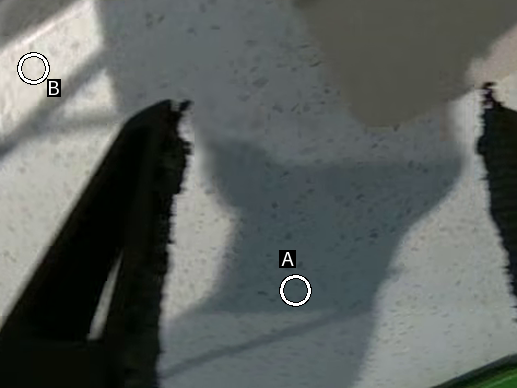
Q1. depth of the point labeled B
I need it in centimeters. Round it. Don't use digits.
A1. Twenty-two centimetres

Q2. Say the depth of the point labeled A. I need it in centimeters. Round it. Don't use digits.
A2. Thirty-one centimetres

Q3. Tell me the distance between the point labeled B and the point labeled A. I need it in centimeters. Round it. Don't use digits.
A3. Fifteen centimetres

